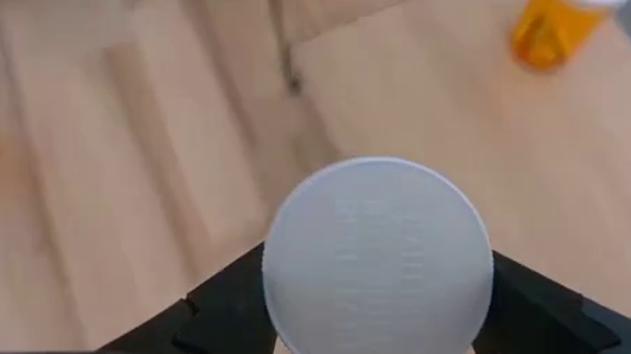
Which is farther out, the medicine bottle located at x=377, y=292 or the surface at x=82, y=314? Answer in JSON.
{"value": "surface at x=82, y=314"}
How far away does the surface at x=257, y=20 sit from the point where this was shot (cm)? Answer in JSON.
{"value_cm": 34.7}
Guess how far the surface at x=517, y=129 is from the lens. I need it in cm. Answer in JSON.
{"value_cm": 25.8}
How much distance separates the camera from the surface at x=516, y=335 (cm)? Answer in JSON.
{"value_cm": 7.8}
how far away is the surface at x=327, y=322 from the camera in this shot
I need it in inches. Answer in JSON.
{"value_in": 3.3}
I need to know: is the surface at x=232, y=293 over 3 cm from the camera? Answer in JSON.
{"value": true}
